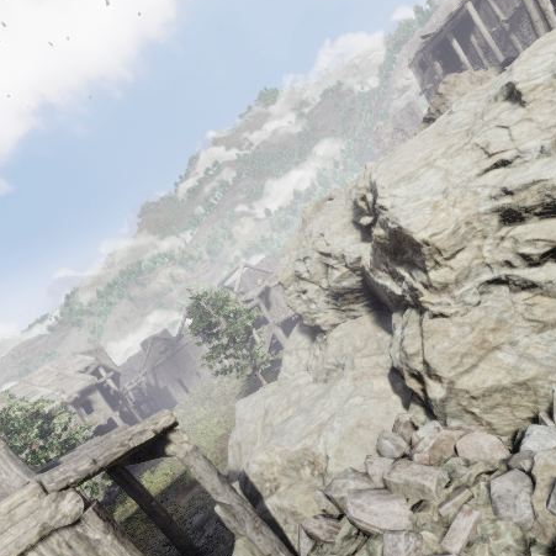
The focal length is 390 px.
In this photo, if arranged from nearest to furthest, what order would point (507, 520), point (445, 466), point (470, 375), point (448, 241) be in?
point (507, 520) → point (445, 466) → point (470, 375) → point (448, 241)

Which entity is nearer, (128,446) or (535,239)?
(535,239)

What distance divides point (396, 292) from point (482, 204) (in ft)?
9.21

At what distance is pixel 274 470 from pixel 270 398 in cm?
571

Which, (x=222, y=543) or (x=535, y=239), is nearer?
(x=535, y=239)

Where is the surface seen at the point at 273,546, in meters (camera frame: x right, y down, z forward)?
(-0.09, 5.63, 7.85)

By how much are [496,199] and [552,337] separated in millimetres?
2608

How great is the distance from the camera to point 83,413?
28.8 metres

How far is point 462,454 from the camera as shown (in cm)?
654

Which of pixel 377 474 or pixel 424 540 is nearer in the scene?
pixel 424 540

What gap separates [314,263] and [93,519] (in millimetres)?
9695

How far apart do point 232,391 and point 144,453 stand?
24907 millimetres

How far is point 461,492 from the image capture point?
5.64 meters

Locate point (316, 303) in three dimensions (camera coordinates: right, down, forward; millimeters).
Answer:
(1405, 978, 14106)

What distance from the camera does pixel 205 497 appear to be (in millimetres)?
15300

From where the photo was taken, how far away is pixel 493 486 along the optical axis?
540 centimetres

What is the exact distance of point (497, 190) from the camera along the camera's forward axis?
7073mm

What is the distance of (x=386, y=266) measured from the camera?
375 inches

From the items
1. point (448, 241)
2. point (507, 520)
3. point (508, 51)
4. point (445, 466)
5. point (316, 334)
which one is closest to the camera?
point (507, 520)

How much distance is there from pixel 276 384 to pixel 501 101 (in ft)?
43.4

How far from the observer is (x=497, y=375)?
6.67m

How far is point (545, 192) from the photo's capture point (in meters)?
6.52

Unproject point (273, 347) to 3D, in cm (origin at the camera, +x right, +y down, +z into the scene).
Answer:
(-37, 641, 3563)
